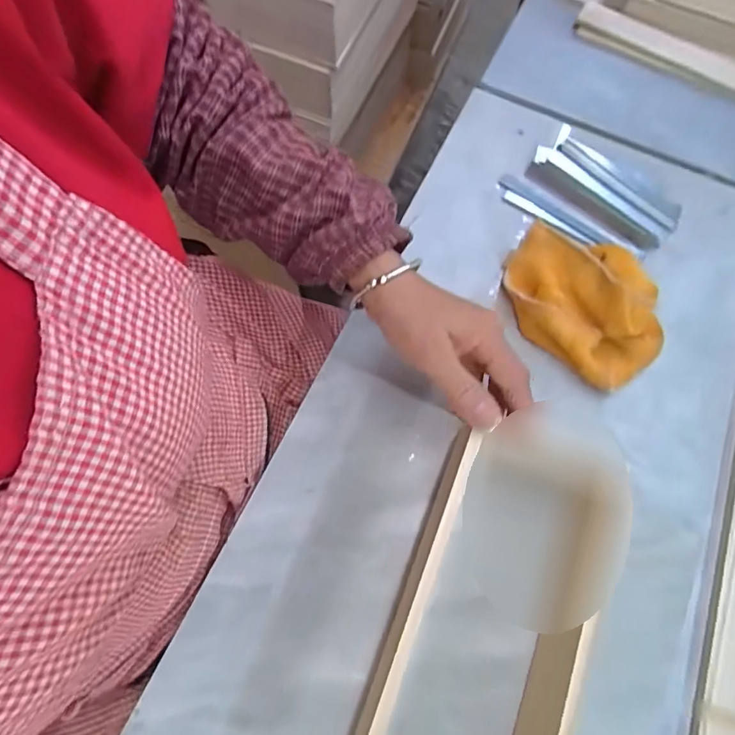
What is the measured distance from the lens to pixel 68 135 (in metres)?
0.174

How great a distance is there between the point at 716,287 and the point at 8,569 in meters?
0.492

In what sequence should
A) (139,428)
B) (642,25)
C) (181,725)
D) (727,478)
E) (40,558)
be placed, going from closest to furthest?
(40,558)
(139,428)
(181,725)
(727,478)
(642,25)

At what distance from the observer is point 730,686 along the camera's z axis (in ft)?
1.006

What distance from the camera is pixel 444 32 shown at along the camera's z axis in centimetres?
72.1

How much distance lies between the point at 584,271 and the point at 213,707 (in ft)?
1.313

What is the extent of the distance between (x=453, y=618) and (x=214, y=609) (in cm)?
15.9

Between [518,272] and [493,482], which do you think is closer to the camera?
[493,482]

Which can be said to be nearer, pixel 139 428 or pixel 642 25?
pixel 139 428

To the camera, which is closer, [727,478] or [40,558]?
[40,558]

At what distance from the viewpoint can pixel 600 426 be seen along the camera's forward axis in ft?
1.193

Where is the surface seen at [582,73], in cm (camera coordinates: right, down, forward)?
(21.0, -28.7, 46.1)

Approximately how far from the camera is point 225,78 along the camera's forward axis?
277 mm

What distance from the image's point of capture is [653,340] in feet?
1.210

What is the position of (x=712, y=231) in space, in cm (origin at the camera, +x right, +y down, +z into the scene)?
(30.5, -12.0, 41.7)

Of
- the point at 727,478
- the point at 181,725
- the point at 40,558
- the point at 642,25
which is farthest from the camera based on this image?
the point at 642,25

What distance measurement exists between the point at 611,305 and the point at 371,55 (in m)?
0.467

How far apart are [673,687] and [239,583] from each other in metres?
0.292

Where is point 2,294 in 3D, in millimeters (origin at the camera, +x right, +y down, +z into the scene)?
(-108, -21, 139)

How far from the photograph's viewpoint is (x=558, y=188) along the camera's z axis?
0.422m

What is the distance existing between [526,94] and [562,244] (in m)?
0.178

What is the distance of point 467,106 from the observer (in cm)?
45.3

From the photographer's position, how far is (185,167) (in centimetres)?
29.5
